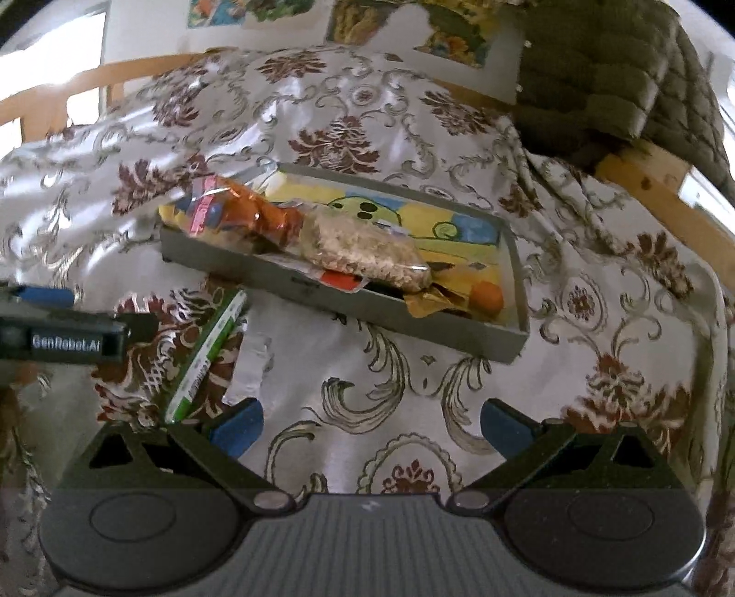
Range to the point at [478, 560]? Roughly is fine.
About 4 centimeters from the camera.
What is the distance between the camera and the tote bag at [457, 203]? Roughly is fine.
I'd need a view that shows the tote bag, and this one doesn't.
Point to a green snack stick.
[206, 353]
Where in the image do you see a grey tray, and how far from the camera (in cm)?
[239, 264], 28 centimeters
Locate an orange packet and estimate the distance from the camera (cm).
[261, 213], 28 centimeters
